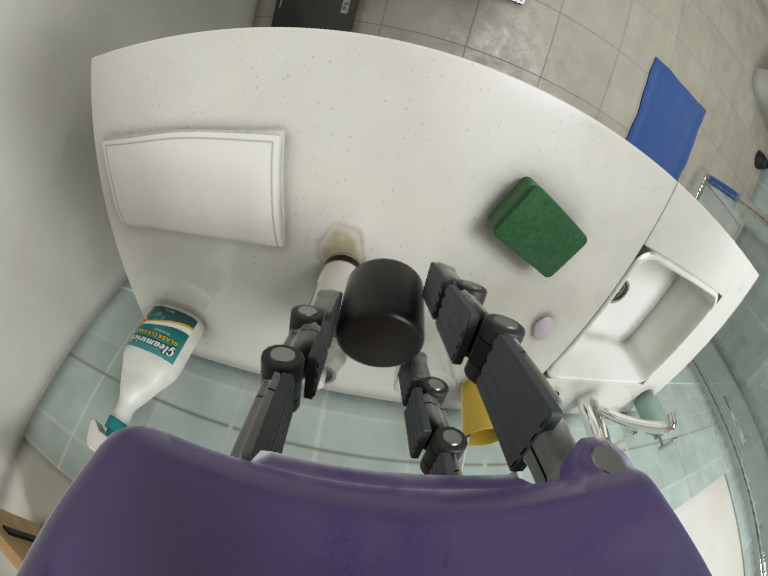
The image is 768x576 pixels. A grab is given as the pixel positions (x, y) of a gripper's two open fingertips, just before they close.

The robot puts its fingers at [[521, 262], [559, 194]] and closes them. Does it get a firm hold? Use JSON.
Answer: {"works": true}

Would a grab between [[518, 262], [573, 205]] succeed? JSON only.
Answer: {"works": true}

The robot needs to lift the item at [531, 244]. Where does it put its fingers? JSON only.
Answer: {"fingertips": [[508, 252], [563, 196]]}

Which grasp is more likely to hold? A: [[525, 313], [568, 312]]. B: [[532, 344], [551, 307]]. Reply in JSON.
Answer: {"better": "B", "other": "slips"}

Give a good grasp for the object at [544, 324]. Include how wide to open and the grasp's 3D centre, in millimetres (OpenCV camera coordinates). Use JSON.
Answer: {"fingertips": [[525, 327], [557, 325]], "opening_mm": 53, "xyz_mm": [224, 55, 376]}

